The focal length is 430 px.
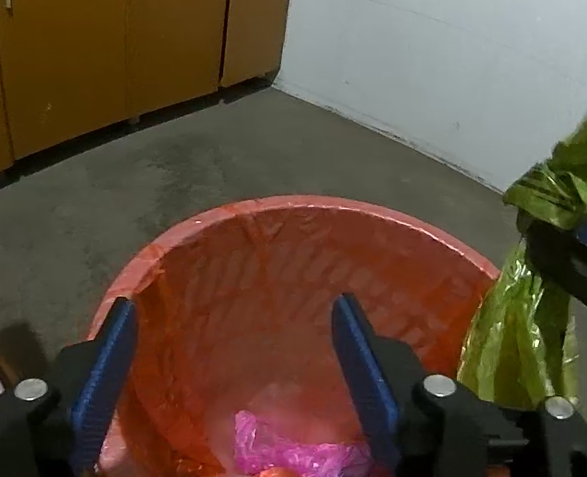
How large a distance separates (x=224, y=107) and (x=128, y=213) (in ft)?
2.312

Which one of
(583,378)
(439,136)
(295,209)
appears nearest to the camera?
(295,209)

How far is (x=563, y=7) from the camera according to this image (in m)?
0.973

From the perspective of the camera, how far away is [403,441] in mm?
74

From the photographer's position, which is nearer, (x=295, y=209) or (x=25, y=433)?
(x=25, y=433)

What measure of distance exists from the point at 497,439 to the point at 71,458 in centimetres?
8.0

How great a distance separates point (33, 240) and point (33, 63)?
446 mm

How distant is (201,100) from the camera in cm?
154.4

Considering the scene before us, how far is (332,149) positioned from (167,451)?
1.268 m

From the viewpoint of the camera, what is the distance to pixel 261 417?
0.363 m

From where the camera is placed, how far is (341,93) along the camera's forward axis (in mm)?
1595

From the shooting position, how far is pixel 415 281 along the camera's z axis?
1.065 ft

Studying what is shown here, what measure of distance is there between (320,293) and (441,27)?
4.108 feet

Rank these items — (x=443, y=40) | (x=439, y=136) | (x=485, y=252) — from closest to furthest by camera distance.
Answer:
(x=485, y=252)
(x=443, y=40)
(x=439, y=136)

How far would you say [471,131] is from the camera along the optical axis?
136.5 centimetres

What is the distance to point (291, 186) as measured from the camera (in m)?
1.217

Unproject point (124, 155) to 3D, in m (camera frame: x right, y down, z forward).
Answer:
(-0.501, -0.243, 1.184)

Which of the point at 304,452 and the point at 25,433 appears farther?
the point at 304,452

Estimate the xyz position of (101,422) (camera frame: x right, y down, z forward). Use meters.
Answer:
(-0.040, 0.041, 0.081)

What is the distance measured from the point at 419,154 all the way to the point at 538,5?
2.304ft

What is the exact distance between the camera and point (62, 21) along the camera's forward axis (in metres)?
0.858

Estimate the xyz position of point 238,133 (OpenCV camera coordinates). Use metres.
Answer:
(-0.183, -0.354, 1.400)

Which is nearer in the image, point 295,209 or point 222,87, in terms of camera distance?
point 295,209
